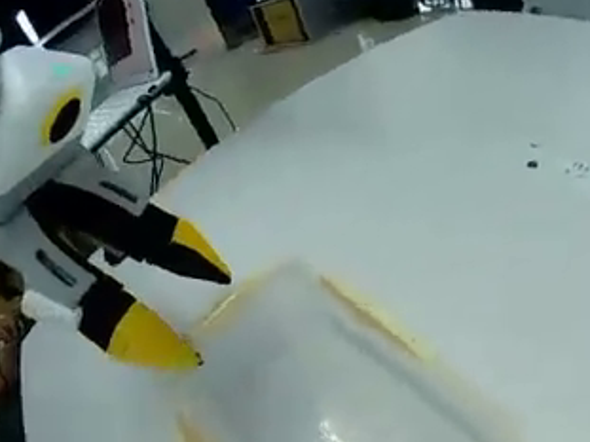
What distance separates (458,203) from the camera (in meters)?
0.32

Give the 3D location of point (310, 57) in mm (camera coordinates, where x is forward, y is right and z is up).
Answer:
(3873, 69, 1675)

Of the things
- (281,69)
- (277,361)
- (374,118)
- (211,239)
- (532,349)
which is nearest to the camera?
(532,349)

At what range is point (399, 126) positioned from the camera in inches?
18.14

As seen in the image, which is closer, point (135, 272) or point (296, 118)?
point (135, 272)

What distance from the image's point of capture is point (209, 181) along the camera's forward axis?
56.8 cm

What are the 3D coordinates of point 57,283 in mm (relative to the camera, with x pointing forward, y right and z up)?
(163, -113, -21)

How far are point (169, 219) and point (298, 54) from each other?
4.34m

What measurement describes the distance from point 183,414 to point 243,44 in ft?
20.23

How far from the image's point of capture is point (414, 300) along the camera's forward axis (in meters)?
0.26

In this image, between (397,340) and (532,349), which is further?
(397,340)

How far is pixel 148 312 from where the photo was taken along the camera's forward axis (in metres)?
0.18

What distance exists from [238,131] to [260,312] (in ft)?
1.41

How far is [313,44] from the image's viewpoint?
431.7cm

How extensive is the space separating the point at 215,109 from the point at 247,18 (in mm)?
2745

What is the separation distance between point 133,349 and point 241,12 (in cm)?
620.3

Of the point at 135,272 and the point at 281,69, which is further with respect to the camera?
the point at 281,69

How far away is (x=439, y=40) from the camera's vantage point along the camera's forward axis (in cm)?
69.6

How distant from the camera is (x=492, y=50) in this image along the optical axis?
576 mm

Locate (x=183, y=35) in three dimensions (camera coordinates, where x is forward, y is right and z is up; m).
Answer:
(5.289, -1.758, 2.748)

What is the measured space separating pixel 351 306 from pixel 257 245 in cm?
13.9

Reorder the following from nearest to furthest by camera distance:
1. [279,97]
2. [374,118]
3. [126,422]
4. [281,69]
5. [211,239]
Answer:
[126,422] → [211,239] → [374,118] → [279,97] → [281,69]

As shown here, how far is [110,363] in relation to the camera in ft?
1.22
